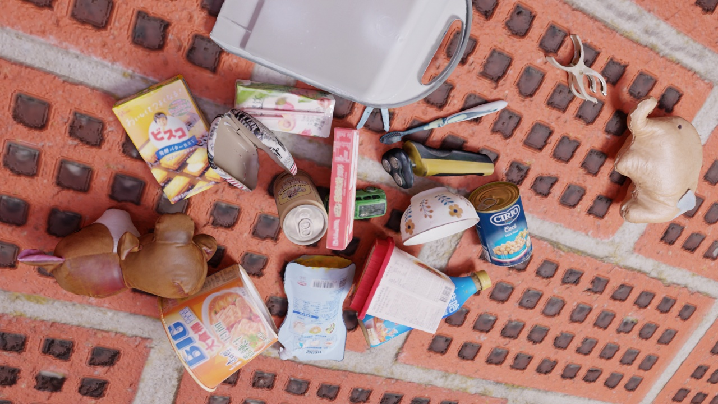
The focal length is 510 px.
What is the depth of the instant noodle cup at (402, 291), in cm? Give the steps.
Endpoints: (362, 273), (446, 307)
True size ≈ 13.1 cm
Size in the image = √((446 − 362)² + (307 − 273)²) = 91 px
Distance from the camera = focal length × true size ÷ size in the image = 510 × 13.1 ÷ 91 = 73.4 cm
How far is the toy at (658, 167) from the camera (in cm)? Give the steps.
Endpoints: (653, 96), (653, 223)
True size ≈ 19.4 cm
Size in the image = 223 − 96 = 127 px
Distance from the camera = focal length × true size ÷ size in the image = 510 × 19.4 ÷ 127 = 77.9 cm
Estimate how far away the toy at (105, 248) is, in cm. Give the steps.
Endpoints: (21, 251), (213, 254)
True size ≈ 24.0 cm
Size in the image = √((213 − 21)² + (254 − 251)²) = 192 px
Distance from the camera = focal length × true size ÷ size in the image = 510 × 24.0 ÷ 192 = 63.8 cm
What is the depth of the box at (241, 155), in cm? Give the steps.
Endpoints: (230, 109), (295, 174)
True size ≈ 10.9 cm
Size in the image = √((295 − 230)² + (174 − 109)²) = 92 px
Distance from the camera = focal length × true size ÷ size in the image = 510 × 10.9 ÷ 92 = 60.4 cm
